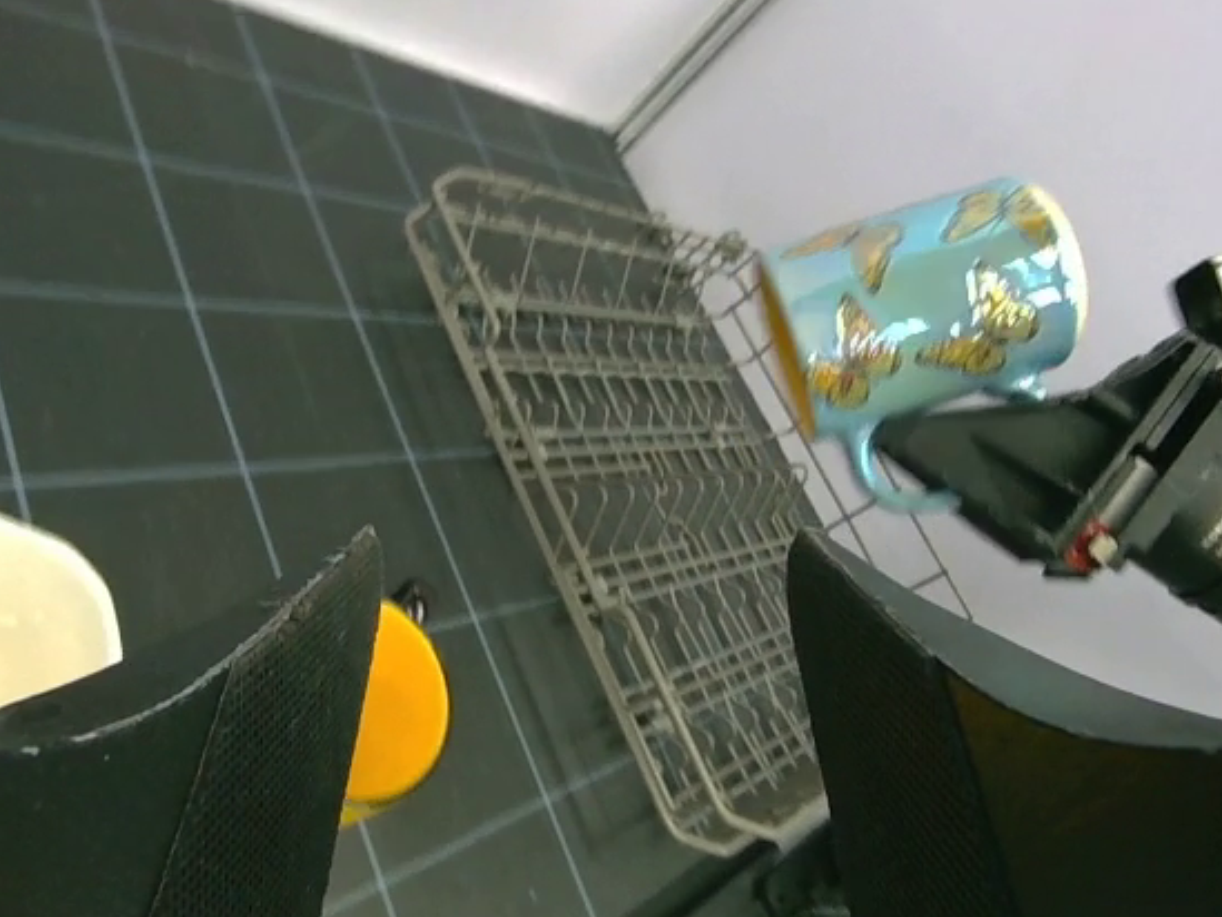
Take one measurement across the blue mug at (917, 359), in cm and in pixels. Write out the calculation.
Physical span ≈ 11.5 cm
Edge pixels: (789, 397), (1084, 311)
Span in the image = √((1084 − 789)² + (397 − 311)²) = 307 px
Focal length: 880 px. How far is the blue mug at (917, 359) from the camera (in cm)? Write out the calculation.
Depth = focal length × physical span / span in the image = 880 × 11.5 / 307 = 33.0 cm
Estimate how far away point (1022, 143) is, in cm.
78.0
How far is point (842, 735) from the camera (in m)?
0.115
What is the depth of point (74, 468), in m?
0.396
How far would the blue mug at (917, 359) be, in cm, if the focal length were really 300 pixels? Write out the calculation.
Depth = focal length × physical span / span in the image = 300 × 11.5 / 307 = 11.2 cm
